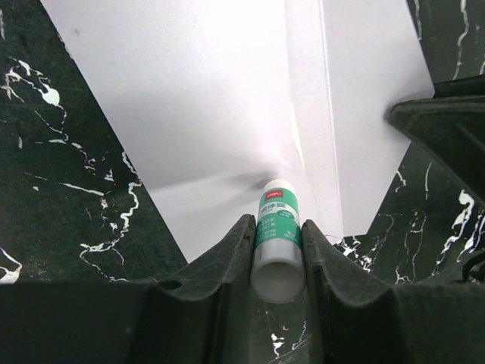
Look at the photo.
The green-and-white glue stick is approximately 0.7 inches in width.
The green-and-white glue stick lies at roughly 4.4 inches from the camera.
